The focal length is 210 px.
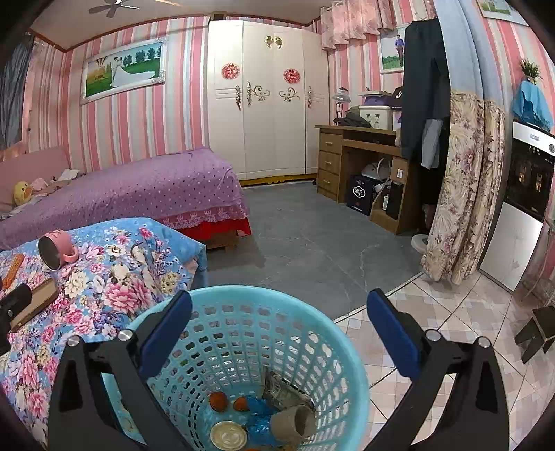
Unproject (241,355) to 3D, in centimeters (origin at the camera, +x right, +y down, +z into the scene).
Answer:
(-5.6, 19.5, 28.2)

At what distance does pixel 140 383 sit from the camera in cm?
4.0

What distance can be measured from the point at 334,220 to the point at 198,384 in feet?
4.97

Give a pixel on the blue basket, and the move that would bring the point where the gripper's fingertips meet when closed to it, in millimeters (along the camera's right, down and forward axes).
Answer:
(350, 375), offset (63, 93, 18)

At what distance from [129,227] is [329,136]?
1936 mm

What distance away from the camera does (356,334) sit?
0.71 m

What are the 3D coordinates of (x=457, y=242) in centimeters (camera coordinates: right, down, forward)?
(84.4, 7.0, 74.4)

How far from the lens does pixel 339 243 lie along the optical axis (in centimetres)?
132.7

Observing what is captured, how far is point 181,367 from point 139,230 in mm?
302

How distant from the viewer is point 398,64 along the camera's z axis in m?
1.37

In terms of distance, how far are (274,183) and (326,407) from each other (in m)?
2.59

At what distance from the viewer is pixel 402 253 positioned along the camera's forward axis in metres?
1.18

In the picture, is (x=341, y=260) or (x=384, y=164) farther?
(x=384, y=164)

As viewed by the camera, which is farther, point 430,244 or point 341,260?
point 341,260

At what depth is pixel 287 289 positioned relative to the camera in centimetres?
96.2

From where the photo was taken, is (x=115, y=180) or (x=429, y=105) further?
(x=115, y=180)

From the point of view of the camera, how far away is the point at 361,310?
81.4 centimetres

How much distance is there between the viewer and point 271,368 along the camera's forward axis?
0.28m
